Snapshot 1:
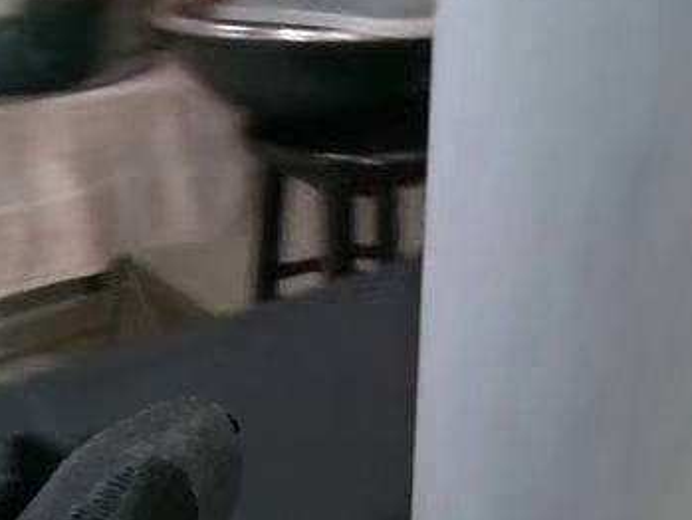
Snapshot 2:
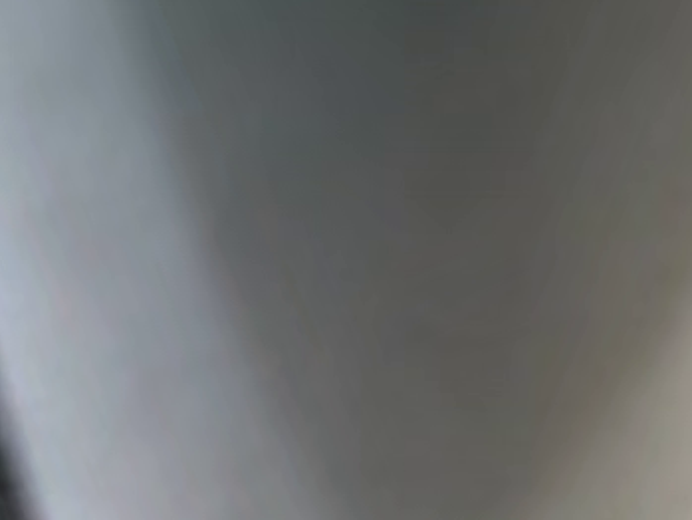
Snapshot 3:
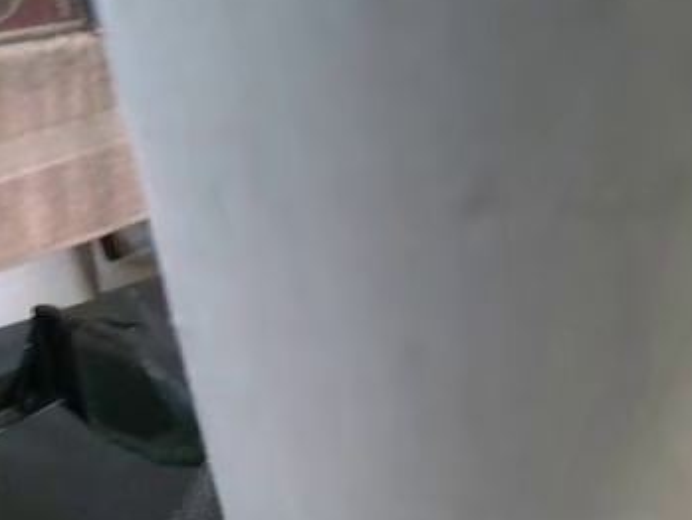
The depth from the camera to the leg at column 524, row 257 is 4.4 cm.
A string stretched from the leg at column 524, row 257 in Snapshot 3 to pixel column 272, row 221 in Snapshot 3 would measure 1.4 cm.
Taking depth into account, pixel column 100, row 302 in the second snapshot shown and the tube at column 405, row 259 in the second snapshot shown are 2.1 cm apart.
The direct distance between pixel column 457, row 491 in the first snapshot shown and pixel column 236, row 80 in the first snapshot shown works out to 78.7 cm.
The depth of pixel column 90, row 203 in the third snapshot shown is 76.1 cm.
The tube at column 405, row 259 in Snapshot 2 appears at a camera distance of 4.9 cm.
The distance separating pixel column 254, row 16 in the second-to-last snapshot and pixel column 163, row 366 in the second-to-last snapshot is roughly 2.4 cm.
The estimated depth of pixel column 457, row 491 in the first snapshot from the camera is 5.8 cm.
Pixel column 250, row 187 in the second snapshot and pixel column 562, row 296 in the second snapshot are 2.0 cm apart.
